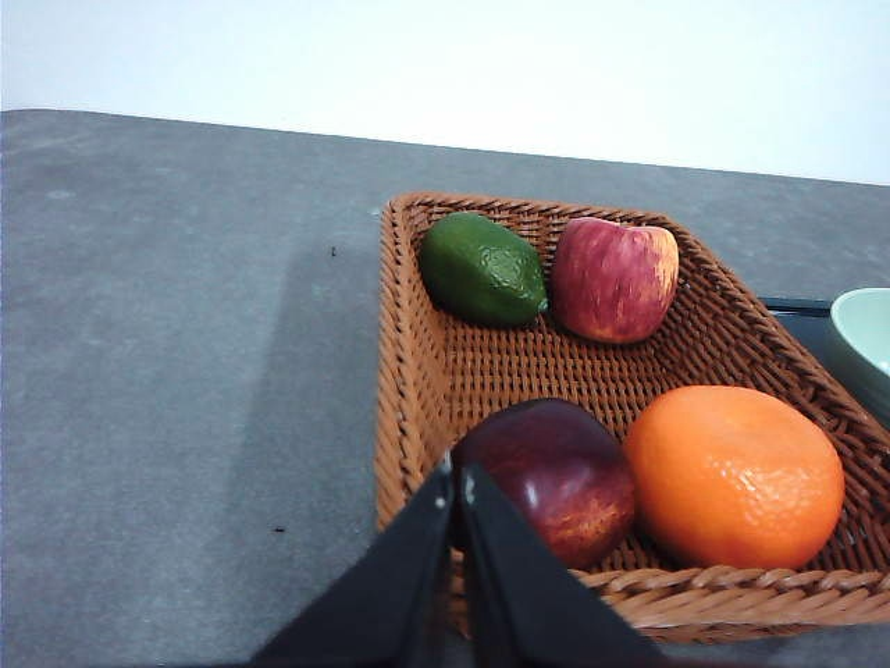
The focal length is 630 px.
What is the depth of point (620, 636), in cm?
7.3
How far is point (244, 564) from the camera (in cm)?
23.7
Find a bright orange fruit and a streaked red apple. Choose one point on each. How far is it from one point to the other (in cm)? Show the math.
Bright orange fruit: at (737, 476), depth ~ 21.2 cm
Streaked red apple: at (613, 277), depth ~ 33.6 cm
Difference across the image ~ 7.8 cm
Depth difference = 33.6 - 21.2 = 12.4 cm
Total distance = sqrt(difference across the image**2 + depth difference**2) = sqrt(7.8**2 + 12.4**2) = 14.6 cm
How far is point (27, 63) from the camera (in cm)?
61.9
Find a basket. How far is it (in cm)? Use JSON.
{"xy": [449, 372], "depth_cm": 33.7}
